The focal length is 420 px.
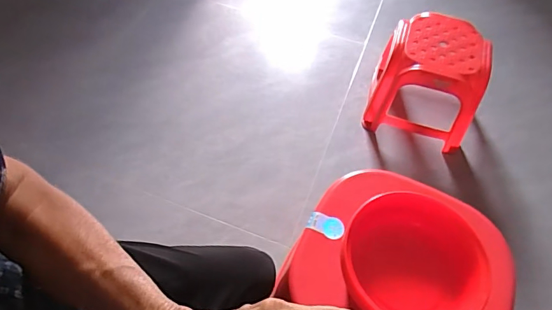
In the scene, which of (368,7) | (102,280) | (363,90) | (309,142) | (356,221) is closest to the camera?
(102,280)

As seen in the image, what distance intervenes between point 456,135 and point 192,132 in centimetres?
75.7

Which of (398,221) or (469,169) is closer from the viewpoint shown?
(398,221)

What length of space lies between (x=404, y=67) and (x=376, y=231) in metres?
0.677

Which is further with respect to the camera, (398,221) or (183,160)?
(183,160)

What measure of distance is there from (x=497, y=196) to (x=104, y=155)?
1140 millimetres

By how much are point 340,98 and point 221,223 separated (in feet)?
1.796

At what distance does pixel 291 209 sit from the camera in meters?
1.114

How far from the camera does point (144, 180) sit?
117.2 centimetres

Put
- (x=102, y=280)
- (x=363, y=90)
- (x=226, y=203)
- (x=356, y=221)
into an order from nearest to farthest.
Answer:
(x=102, y=280) < (x=356, y=221) < (x=226, y=203) < (x=363, y=90)

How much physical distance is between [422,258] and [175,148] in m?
0.843

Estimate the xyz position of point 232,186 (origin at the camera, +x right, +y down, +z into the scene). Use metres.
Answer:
(-0.118, 0.083, 1.144)

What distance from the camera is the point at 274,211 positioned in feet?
3.636

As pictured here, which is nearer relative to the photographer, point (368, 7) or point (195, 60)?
point (195, 60)

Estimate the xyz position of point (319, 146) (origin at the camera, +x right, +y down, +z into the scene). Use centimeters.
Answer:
(12.6, -2.7, 122.8)

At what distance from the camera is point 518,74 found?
1450 millimetres

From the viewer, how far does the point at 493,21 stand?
1.580 metres

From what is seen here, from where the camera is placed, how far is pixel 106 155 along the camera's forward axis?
1.227m

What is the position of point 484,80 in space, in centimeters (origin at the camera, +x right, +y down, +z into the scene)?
(53.1, -19.1, 106.7)

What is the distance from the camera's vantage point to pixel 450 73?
1060 mm

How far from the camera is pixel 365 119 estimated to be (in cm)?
127.7

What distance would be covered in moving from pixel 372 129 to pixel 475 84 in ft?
1.033

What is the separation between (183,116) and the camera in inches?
50.58
